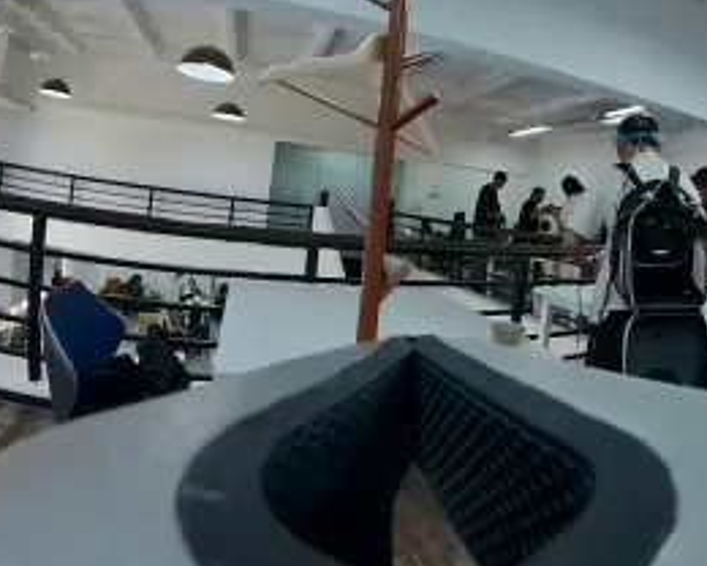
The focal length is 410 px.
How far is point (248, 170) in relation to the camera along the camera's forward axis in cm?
653.0

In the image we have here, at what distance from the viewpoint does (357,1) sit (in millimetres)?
1861

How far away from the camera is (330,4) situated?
72.05 inches

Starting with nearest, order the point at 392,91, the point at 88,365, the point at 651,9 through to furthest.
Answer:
the point at 392,91 < the point at 88,365 < the point at 651,9

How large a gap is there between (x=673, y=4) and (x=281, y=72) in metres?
4.10

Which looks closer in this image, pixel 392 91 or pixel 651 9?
pixel 392 91

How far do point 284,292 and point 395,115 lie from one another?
133.7 centimetres

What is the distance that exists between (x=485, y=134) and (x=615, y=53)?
3850 mm

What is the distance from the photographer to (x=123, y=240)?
228.20 inches

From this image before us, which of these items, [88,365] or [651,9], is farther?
[651,9]

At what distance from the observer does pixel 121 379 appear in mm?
1264

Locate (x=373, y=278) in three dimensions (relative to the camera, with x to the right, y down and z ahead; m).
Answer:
(0.032, -0.005, 0.669)

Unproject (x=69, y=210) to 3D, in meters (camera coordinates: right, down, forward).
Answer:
(-1.396, -0.263, 1.847)

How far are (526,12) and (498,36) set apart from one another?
1.095ft

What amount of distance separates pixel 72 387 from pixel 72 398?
0.166 feet

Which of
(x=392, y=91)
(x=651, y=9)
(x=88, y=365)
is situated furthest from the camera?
(x=651, y=9)

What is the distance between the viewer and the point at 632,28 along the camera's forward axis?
2364mm

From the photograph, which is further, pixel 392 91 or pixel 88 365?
pixel 88 365

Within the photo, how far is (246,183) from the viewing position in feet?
21.58

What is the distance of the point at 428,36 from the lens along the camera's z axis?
6.576 feet

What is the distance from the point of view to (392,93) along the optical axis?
60.6 centimetres

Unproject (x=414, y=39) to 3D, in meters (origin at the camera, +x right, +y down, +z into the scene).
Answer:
(0.338, -1.377, 2.047)

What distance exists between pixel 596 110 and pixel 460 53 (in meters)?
4.14
